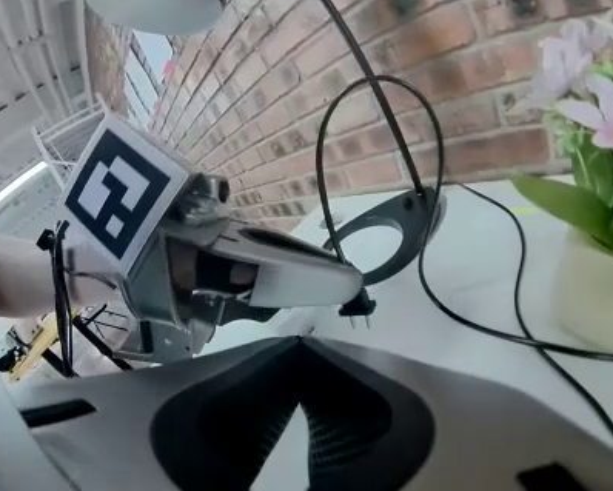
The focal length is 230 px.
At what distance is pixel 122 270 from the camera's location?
9.5 cm

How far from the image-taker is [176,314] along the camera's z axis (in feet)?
0.359

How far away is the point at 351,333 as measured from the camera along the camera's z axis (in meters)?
0.227

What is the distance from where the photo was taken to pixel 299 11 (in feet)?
0.891

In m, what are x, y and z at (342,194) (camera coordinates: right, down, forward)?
(0.082, -0.113, 0.509)

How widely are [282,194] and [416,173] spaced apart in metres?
0.416

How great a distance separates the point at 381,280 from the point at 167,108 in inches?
38.90

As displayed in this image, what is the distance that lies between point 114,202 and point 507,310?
0.905 ft

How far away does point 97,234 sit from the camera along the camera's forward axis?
0.091 meters

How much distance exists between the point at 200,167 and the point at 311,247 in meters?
0.878

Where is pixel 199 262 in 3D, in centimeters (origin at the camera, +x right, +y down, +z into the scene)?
(-5.6, 1.0, 11.7)

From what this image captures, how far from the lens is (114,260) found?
3.68 inches

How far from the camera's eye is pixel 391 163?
38.4 centimetres

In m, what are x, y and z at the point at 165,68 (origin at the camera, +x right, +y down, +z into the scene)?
(-0.480, -0.587, 0.577)

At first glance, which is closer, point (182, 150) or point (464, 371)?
point (464, 371)

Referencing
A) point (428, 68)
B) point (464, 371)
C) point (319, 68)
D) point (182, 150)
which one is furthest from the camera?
point (182, 150)

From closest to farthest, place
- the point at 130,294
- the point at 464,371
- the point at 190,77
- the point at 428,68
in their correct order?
1. the point at 130,294
2. the point at 464,371
3. the point at 428,68
4. the point at 190,77

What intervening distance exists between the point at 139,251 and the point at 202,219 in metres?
0.040

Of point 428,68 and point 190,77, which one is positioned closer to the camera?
point 428,68

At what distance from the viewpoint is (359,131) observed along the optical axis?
0.379m

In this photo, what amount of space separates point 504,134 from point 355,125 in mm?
239

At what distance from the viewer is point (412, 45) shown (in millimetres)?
232

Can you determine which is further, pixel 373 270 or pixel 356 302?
pixel 373 270
